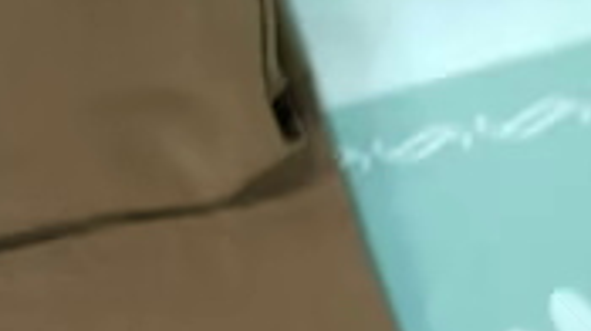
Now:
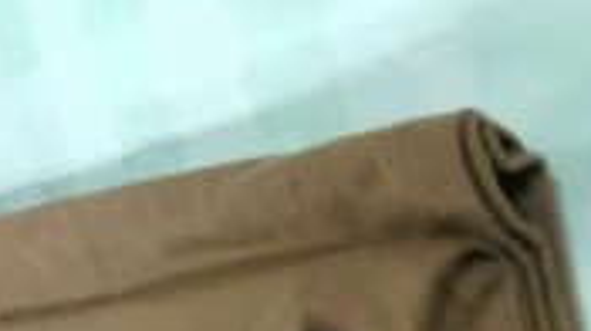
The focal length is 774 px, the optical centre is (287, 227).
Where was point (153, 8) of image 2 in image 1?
out of view
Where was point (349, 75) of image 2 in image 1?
out of view
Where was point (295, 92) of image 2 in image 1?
out of view
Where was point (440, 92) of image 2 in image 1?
out of view
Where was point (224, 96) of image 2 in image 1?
out of view
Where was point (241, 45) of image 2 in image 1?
out of view
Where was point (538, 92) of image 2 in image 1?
out of view
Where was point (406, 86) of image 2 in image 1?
out of view
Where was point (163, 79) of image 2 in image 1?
out of view
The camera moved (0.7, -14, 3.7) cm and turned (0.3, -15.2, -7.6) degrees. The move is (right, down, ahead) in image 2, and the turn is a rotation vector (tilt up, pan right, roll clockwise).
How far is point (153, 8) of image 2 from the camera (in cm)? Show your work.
Same point in image 1: out of view, so can't triangulate
Estimated depth ≈ 26.6 cm
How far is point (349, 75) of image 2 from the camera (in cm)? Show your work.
Same point in image 1: out of view, so can't triangulate
Estimated depth ≈ 21.5 cm
